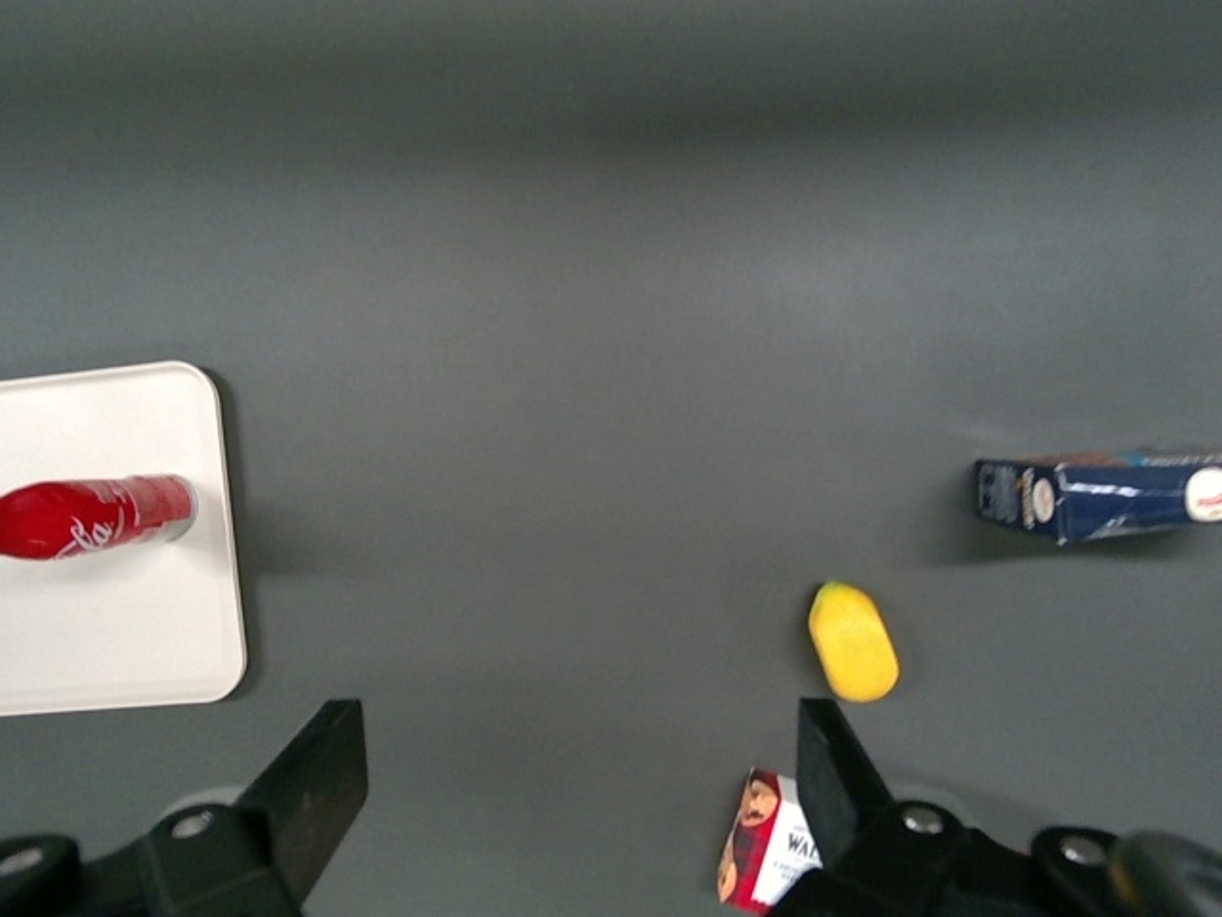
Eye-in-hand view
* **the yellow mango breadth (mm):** 47
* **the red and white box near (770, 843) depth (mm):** 505
